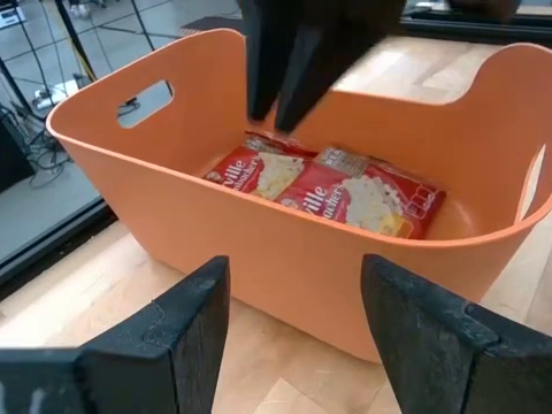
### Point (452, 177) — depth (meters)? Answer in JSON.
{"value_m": 0.275}

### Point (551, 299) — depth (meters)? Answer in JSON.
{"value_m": 0.224}

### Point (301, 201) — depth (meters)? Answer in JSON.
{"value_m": 0.278}

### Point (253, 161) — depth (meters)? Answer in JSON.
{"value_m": 0.331}

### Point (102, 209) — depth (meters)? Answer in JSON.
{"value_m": 0.318}

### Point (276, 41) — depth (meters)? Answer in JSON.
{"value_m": 0.204}

